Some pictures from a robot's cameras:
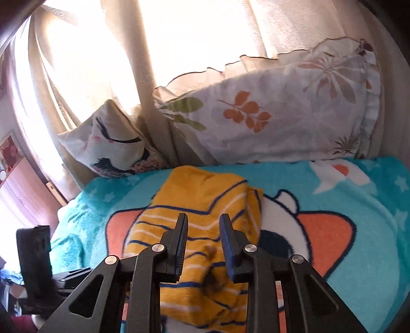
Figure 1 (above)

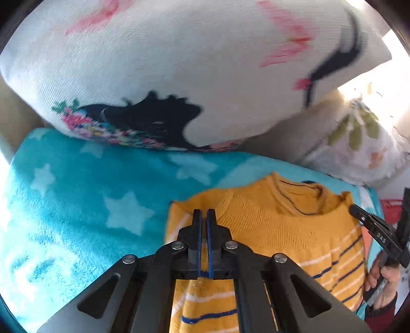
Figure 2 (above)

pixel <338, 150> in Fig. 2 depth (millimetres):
230
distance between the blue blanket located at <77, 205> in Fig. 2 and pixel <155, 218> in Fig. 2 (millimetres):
107
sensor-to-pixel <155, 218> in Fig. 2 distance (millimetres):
171
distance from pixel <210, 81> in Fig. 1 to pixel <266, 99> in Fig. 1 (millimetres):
110
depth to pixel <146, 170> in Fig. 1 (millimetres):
479
